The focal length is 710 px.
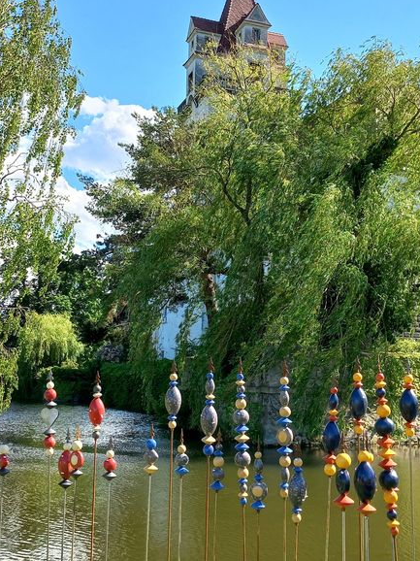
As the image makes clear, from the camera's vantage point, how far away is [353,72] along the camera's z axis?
15.4 meters

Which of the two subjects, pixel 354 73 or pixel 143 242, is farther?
pixel 143 242

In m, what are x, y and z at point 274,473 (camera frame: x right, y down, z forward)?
(1.23, 3.68, 13.65)

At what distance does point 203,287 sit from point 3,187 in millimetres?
10901

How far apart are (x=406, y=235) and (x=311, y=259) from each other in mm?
2032

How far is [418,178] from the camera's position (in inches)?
592

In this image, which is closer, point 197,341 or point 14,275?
point 14,275

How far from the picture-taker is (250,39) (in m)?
34.3

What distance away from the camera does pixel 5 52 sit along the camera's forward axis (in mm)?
7450

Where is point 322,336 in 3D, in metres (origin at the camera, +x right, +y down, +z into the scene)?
(2.24, 1.11, 14.22)

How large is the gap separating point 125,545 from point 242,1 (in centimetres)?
3344

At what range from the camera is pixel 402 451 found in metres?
17.2

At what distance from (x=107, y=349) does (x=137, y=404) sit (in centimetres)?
776

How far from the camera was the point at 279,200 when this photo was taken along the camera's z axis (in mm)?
14555

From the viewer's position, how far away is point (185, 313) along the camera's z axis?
58.0 feet

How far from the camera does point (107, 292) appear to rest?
2571cm

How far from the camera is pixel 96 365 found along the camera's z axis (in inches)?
1209

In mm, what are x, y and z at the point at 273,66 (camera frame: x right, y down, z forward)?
(1751, -5940, 19851)

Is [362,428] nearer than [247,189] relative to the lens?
Yes

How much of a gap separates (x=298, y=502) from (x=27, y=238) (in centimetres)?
415

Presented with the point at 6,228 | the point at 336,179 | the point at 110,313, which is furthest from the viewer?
the point at 110,313

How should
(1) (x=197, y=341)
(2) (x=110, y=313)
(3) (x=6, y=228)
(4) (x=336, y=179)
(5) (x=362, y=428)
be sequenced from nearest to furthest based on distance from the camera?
(5) (x=362, y=428) → (3) (x=6, y=228) → (4) (x=336, y=179) → (1) (x=197, y=341) → (2) (x=110, y=313)

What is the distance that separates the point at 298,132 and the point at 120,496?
8378 millimetres
